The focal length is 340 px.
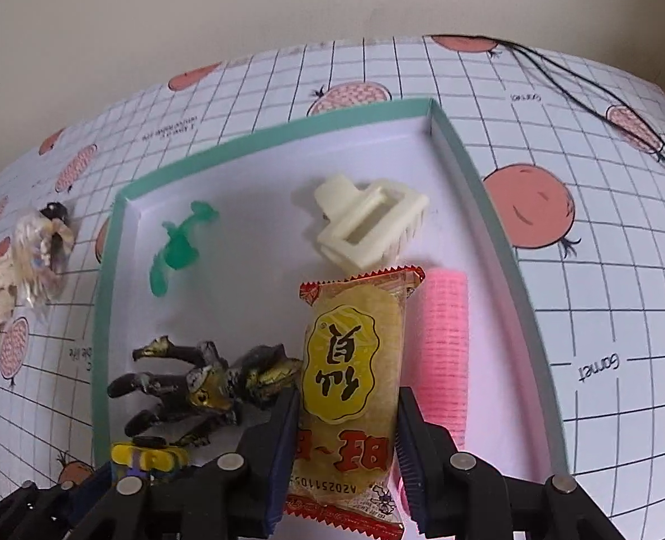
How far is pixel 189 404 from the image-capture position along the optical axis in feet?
0.464

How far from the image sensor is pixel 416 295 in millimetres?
150

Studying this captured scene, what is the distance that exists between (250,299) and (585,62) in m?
0.398

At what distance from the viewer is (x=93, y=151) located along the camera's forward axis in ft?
1.043

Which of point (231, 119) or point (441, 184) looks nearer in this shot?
point (441, 184)

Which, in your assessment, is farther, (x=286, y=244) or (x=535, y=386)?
(x=286, y=244)

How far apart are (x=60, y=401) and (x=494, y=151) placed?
1.211 feet

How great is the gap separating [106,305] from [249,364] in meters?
0.121

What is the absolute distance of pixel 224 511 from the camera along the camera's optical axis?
0.188ft

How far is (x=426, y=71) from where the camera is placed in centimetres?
25.4

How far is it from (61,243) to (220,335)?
0.207 m

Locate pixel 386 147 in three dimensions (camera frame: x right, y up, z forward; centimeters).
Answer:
(3.5, 8.2, 21.7)

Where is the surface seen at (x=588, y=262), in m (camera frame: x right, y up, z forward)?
(0.150, 0.009, 0.162)

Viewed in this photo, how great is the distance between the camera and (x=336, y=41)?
29.8 cm

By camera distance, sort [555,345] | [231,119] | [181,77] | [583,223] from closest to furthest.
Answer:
[555,345] < [583,223] < [231,119] < [181,77]

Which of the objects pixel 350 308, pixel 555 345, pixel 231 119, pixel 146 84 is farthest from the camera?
pixel 146 84

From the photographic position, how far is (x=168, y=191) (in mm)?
229

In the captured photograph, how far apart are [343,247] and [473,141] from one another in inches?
5.26

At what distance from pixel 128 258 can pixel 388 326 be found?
19.8 centimetres

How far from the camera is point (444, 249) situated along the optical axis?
179 millimetres

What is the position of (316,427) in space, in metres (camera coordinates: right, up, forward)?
(-0.005, -0.051, 0.104)

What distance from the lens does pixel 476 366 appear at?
15.0 centimetres

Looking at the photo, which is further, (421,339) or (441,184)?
(441,184)
